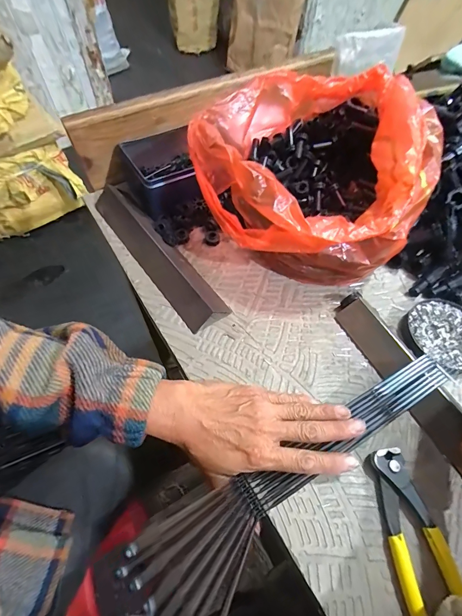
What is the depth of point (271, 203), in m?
0.33
